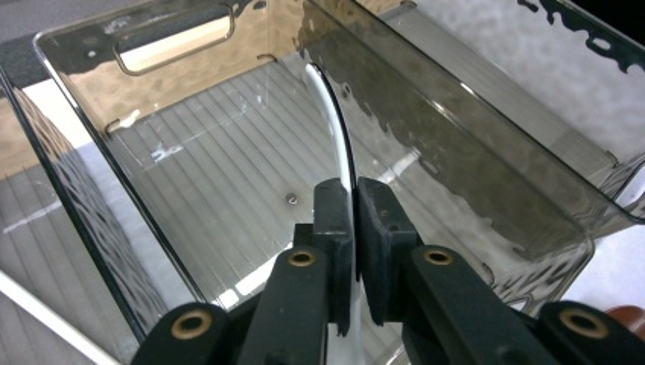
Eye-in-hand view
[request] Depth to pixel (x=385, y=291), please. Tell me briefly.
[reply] Depth: 3.0 inches.
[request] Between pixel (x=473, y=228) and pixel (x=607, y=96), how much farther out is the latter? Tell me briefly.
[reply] 1.4 inches.
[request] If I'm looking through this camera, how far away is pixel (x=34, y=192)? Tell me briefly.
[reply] 8.2 inches from the camera.
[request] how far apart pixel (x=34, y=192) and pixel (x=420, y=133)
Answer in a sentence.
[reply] The distance is about 9.9 inches.
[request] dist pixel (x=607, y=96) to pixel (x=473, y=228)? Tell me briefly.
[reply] About 6.6 inches, straight-line.
